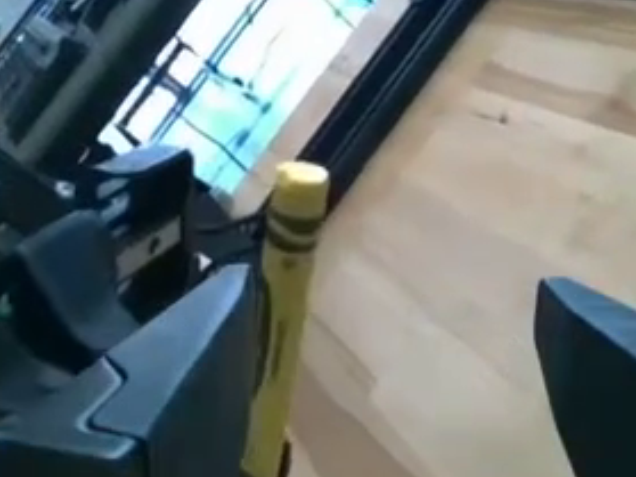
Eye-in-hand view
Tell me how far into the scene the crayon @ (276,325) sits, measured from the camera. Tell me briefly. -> About 12.5 cm from the camera.
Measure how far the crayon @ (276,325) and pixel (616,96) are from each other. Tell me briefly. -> Somewhere around 39.5 cm.
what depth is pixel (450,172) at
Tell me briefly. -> Maybe 53.7 cm.
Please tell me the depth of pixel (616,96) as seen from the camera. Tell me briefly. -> About 45.3 cm.
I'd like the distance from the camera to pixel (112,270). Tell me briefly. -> 18.6 cm.
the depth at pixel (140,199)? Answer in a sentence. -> The depth is 23.1 cm.
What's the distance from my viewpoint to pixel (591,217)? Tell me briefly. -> 42.1 cm.
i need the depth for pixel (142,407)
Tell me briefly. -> Around 6.7 cm.
